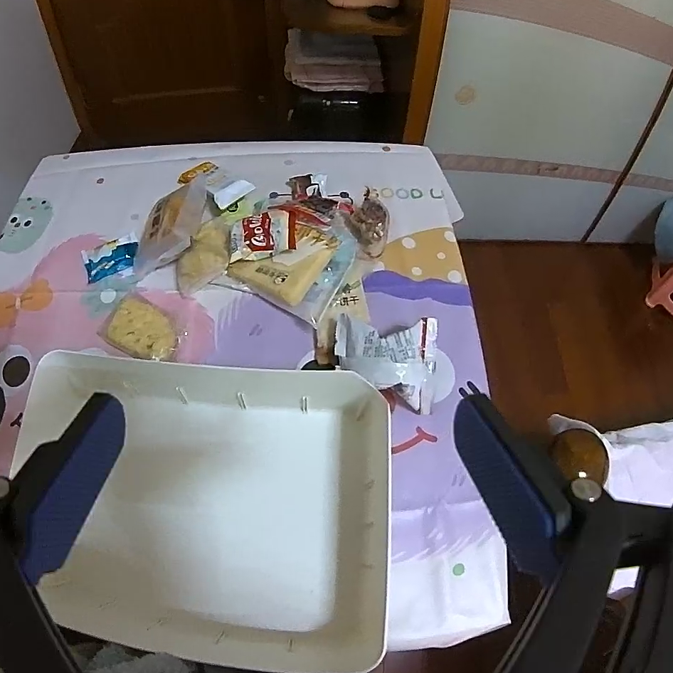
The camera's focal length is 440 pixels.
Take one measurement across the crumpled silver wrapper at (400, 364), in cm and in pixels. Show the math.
Real size ≈ 9.2 cm
Opposite edges: (339, 362), (434, 366)
Size in pixels = √((434 - 339)² + (366 - 362)²) = 95 px
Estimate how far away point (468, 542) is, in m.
0.323
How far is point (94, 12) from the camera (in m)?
1.282
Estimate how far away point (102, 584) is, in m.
0.303
